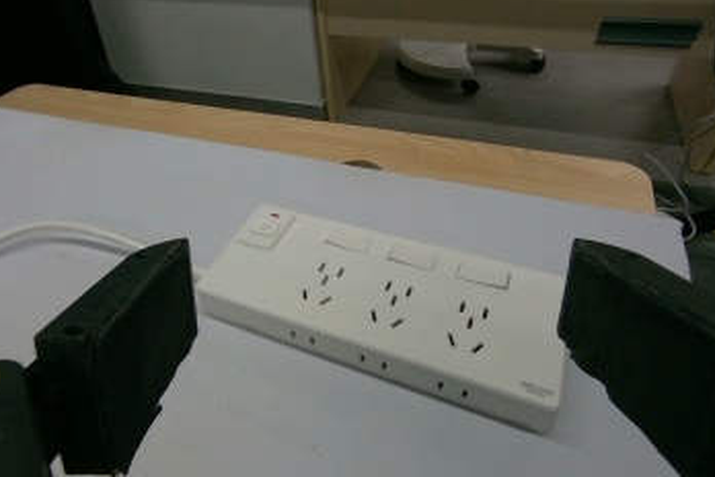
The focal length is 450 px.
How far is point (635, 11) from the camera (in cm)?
109.3
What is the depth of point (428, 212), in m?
0.34
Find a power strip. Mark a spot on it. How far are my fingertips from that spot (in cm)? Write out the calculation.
Where the fingertips would meet: at (371, 256), depth ≈ 11.2 cm
Power strip: at (434, 317), depth ≈ 24.7 cm
Ahead = object depth - fingertip depth = 24.7 - 11.2 = 13.5 cm
Right of the fingertips ≈ 4.6 cm
Down from the fingertips ≈ 4.2 cm
Total distance = √(ahead² + right² + down²) = √(13.5² + 4.6² + 4.2²) = 14.9 cm
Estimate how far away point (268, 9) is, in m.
1.44
